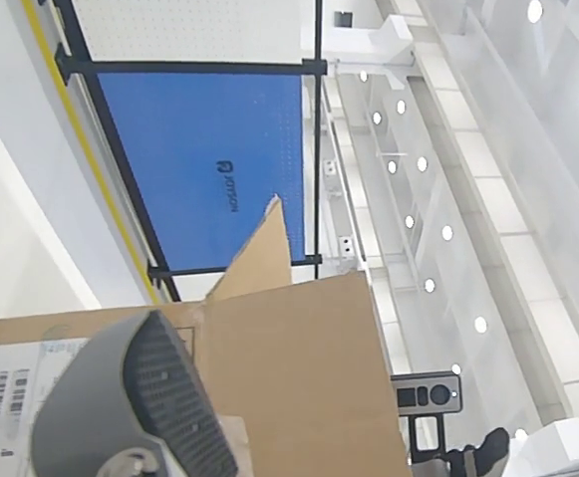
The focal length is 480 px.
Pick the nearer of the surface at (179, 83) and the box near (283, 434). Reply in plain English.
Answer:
Of the surface at (179, 83) and the box near (283, 434), the shallower in depth is the box near (283, 434).
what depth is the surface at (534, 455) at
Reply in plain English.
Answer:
The camera is separated from the surface at (534, 455) by 6.86m.
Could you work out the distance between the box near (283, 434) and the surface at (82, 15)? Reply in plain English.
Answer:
The box near (283, 434) and the surface at (82, 15) are 2.48m apart.
